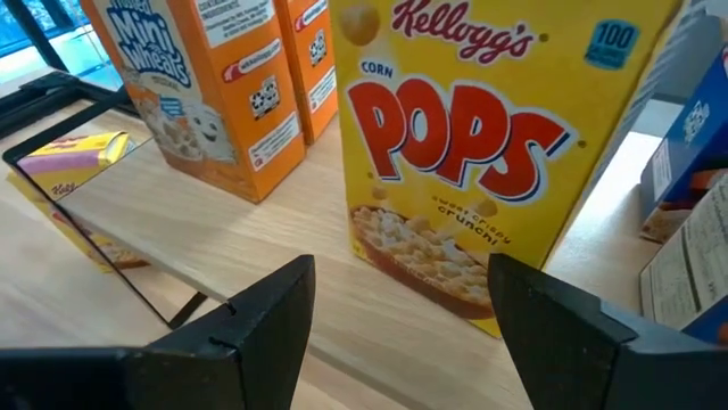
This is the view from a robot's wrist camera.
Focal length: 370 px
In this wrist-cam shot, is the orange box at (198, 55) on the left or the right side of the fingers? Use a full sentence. With the gripper as reference, the orange box at (198, 55) sits to the left.
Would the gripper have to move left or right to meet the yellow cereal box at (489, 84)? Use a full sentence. Relative to the gripper, the yellow cereal box at (489, 84) is on the right.
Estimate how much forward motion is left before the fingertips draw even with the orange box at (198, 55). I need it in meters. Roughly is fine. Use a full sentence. Along the tool axis, the orange box at (198, 55) sits beyond the tool tip by 0.05 meters.
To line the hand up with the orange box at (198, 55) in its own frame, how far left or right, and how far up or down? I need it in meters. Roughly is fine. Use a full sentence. To line the gripper up with the orange box at (198, 55) in its own frame, it should move 0.07 meters left and 0.06 meters up.
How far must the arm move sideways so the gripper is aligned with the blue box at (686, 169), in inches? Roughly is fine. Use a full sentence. For the fingers to line up with the blue box at (686, 169), the hand should shift 4 inches right.
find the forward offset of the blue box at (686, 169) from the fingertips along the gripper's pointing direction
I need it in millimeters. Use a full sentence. The approach depth from the fingertips to the blue box at (686, 169) is about 39 millimeters.
